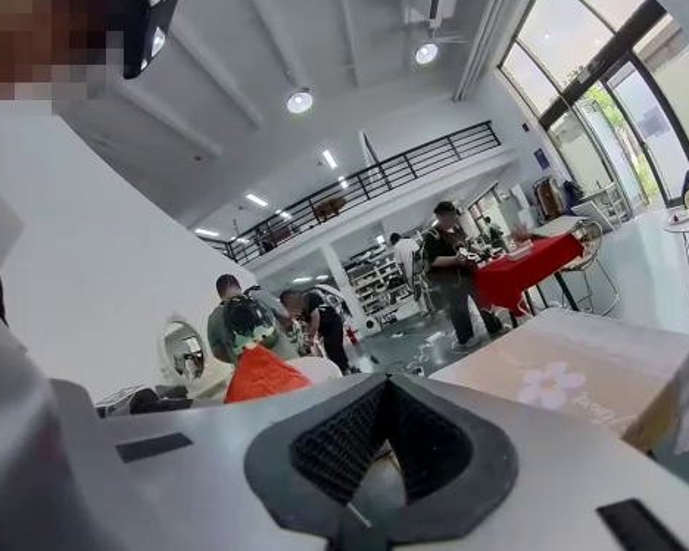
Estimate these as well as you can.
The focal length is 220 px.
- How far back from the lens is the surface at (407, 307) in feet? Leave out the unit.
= 18.4
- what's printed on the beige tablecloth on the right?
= a white flower and some lettering
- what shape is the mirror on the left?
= The mirror is oval.
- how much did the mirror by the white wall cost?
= Can't tell the mirror's price from a photo.
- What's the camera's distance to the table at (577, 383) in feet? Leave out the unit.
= 1.1
